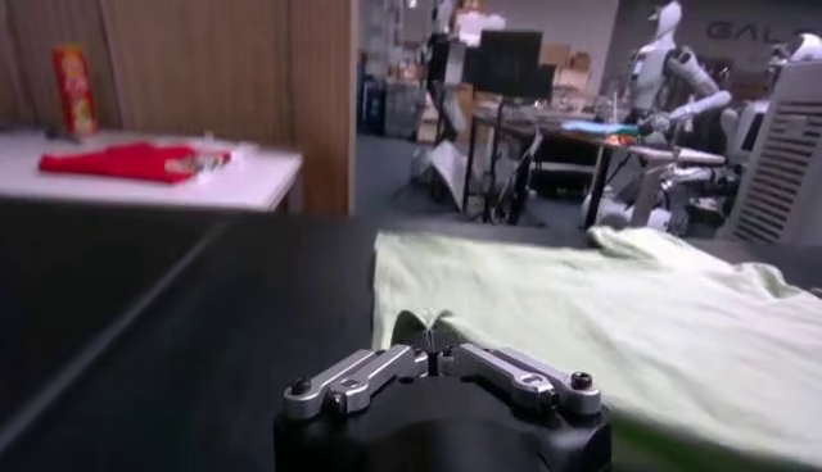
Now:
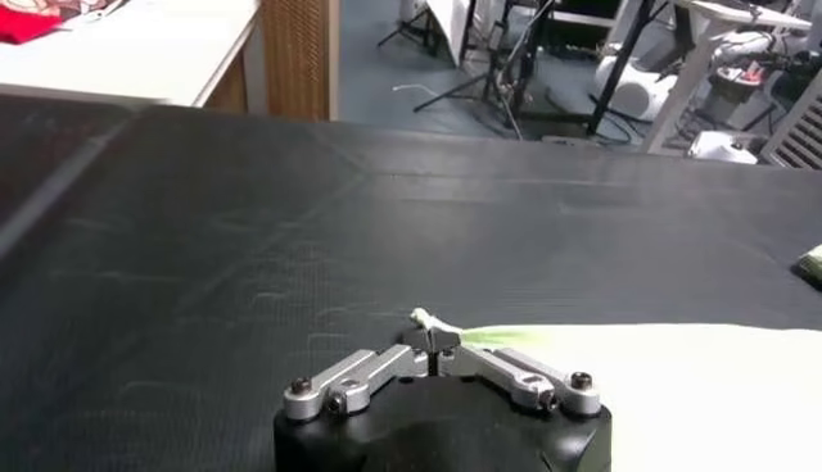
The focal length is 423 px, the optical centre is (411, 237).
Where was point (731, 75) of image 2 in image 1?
[703, 204]
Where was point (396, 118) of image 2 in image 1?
hidden
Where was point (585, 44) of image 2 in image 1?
[573, 186]
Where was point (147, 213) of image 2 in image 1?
[251, 251]
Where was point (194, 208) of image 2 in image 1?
[274, 250]
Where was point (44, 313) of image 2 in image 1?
[211, 281]
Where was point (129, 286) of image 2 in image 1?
[246, 274]
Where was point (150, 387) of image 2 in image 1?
[261, 303]
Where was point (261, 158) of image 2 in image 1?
[307, 232]
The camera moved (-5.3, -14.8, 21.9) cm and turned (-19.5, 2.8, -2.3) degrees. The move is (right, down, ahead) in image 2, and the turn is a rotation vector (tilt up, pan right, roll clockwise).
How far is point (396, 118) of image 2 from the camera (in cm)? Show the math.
Same point in image 1: hidden, so can't triangulate
Depth by eye ≈ 213.5 cm
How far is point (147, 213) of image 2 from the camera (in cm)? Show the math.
Same point in image 1: (251, 251)
Lens distortion: small
With the camera's turn undone = (251, 251) rotated by (19.5, -2.8, 2.3) degrees = (220, 94)
Parallax in y = 94 - 213 = -119 px
Pixels from centre = 94 - 237 = -143 px
Depth = (focal length × move down - pixels from centre × move ahead) / parallax = (423 × (-14.8) - (-143) × 21.9) / (-119) = (-6260.4 - (-3131.7)) / (-119) = -3128.7 / (-119) = 26.3 cm
